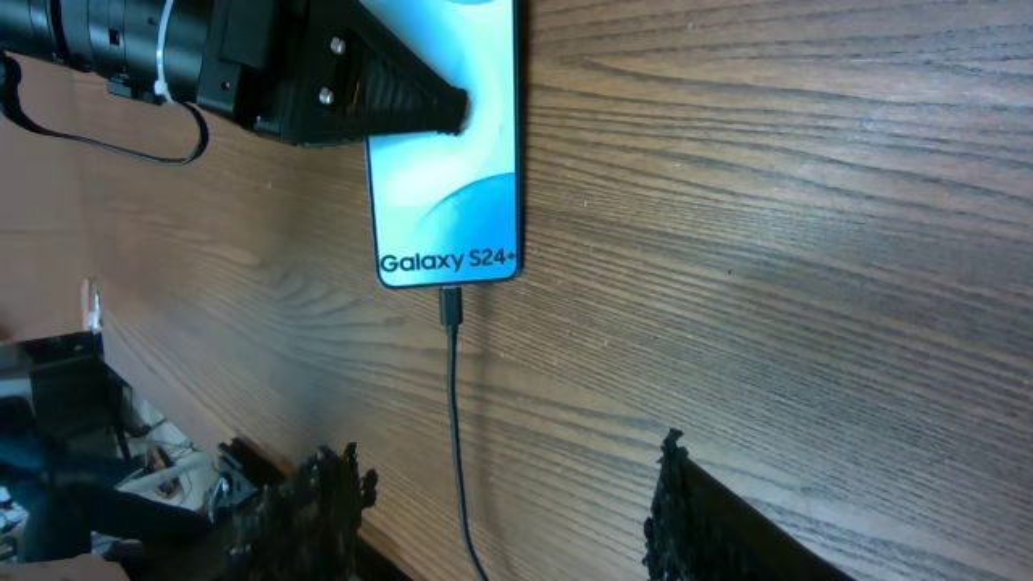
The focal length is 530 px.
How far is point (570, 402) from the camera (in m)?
0.28
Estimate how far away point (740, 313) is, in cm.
22.4
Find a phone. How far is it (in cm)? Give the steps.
Location: (443, 176)
Opposite edges: (368, 144), (516, 141)
Apparent size = √((516 - 368)² + (144 - 141)²) = 148 px
True size ≈ 7.7 cm
Distance = focal length · true size / apparent size = 530 · 7.7 / 148 = 27.6 cm
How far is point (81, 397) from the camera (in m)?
2.77
